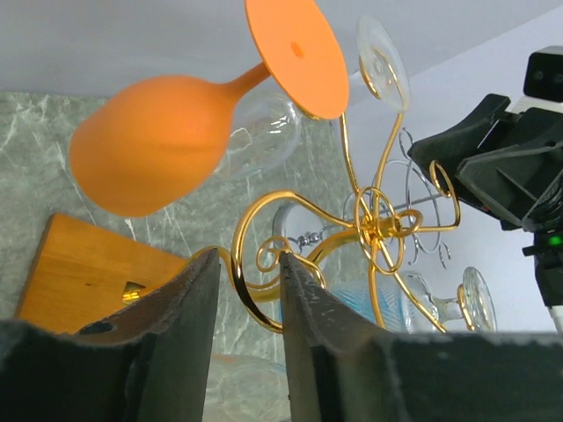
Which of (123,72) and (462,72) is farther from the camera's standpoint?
(462,72)

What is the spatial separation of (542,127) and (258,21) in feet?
0.960

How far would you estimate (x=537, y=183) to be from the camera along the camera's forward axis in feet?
1.032

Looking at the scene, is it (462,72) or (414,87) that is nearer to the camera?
(462,72)

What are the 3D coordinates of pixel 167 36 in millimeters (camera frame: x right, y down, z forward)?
(-124, -190, 406)

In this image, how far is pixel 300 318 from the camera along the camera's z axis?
3.28 inches

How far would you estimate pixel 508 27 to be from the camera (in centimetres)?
73.2

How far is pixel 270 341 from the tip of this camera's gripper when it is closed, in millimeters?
481

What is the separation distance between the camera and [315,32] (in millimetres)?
190

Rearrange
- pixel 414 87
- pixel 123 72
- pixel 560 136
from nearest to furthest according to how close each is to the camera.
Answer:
pixel 560 136
pixel 123 72
pixel 414 87

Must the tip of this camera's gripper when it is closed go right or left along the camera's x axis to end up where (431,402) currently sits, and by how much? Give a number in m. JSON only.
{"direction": "right", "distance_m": 0.025}

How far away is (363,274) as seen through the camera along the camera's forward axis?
0.876 meters

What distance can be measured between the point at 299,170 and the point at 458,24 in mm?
371

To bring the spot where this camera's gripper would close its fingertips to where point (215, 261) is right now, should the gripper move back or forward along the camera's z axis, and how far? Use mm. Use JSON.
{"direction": "back", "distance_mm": 22}

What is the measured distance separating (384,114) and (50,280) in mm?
786

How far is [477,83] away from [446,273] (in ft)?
1.373

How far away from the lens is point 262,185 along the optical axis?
0.675 metres

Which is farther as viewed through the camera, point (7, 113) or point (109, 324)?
point (7, 113)

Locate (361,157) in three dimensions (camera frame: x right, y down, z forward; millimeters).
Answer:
(198, -133, 961)

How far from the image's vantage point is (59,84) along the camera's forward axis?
1.360 feet

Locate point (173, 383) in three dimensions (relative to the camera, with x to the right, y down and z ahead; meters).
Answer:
(-0.020, 0.032, 0.070)

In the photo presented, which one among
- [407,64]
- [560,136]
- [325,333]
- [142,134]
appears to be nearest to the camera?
[325,333]

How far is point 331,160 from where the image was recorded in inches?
35.29

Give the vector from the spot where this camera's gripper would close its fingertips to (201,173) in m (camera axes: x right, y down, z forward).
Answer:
(-0.035, -0.041, 0.075)

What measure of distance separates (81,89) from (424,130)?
2.310ft

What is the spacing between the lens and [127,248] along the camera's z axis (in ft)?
1.394

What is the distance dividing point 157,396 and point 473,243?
898 mm
